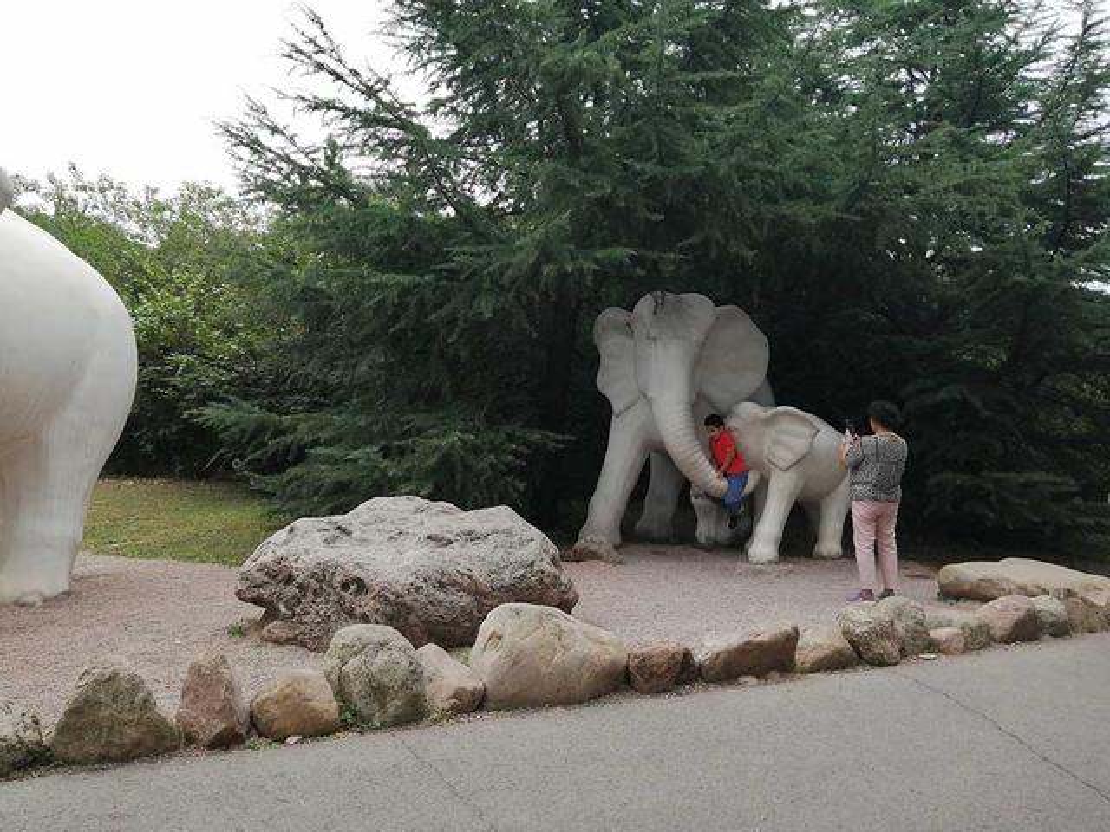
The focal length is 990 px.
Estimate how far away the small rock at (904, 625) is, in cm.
460.2
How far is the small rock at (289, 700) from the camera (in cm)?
325.4
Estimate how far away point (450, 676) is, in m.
3.577
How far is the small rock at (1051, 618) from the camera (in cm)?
509.8
